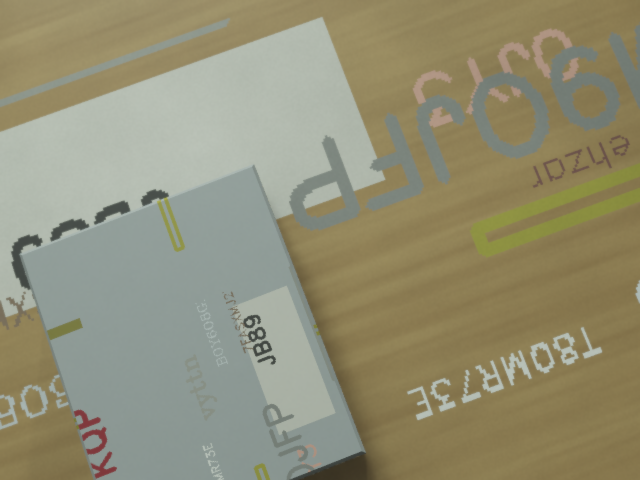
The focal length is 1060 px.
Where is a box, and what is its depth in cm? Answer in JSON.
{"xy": [191, 342], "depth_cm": 27.8}
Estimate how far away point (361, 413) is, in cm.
30.1
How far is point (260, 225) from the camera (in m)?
0.28
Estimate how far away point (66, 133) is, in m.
0.32
